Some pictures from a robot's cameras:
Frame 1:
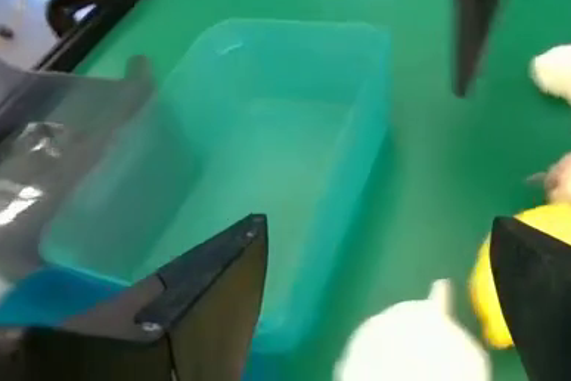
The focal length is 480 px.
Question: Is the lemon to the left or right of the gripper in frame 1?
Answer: right

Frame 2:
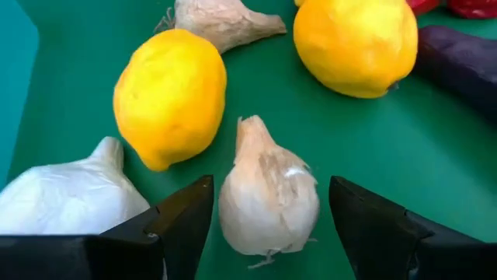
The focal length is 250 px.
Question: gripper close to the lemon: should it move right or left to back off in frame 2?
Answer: right

